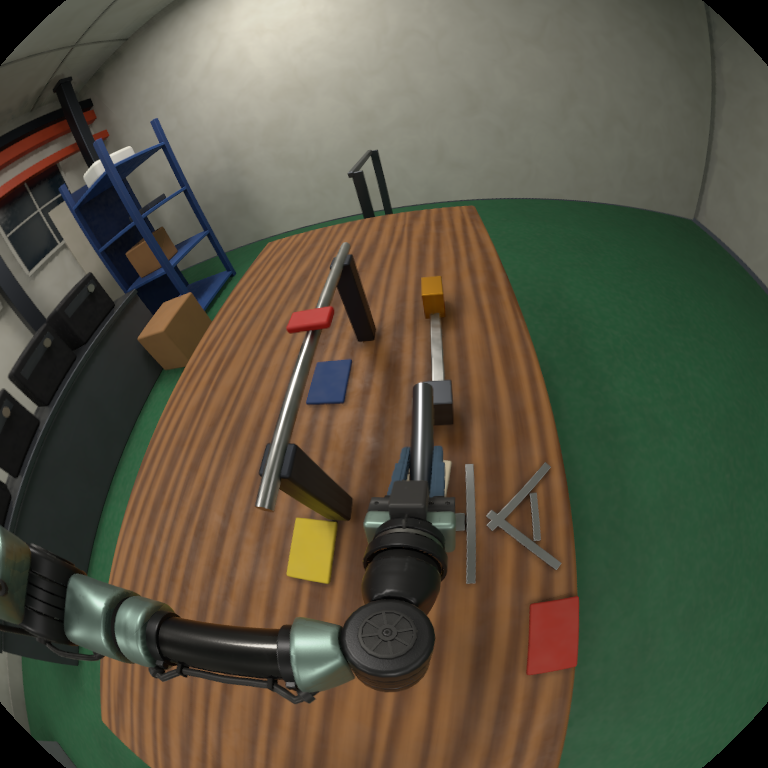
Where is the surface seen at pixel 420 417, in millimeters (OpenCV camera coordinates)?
(47, 43, 385)

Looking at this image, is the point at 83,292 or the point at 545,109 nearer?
the point at 83,292

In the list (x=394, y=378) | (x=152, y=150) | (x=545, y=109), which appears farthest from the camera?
(x=545, y=109)

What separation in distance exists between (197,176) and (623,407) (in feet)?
16.938

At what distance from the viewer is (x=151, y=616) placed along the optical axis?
0.405ft

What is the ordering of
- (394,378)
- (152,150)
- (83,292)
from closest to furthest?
(394,378) → (83,292) → (152,150)

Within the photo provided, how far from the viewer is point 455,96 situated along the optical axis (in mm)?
2129

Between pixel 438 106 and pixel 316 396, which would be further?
pixel 438 106

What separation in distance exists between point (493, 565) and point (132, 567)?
0.806 meters

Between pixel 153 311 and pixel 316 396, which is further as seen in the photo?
pixel 153 311

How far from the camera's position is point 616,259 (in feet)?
6.453

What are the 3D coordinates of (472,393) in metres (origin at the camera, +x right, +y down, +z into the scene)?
(0.174, 0.019, 0.572)

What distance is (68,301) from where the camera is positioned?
137.2 centimetres

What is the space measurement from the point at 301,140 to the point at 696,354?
14.288 ft

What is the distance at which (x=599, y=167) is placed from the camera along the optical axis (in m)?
2.386

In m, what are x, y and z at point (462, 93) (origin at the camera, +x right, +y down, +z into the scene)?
(0.849, -3.143, 2.086)

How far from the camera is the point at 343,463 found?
0.541 m

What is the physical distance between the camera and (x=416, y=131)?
254.1 centimetres

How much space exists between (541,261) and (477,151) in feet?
5.879

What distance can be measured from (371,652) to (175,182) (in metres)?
5.125

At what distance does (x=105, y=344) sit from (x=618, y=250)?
4.623 m

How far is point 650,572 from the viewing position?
28.92 inches

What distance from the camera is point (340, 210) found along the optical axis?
135.85 inches
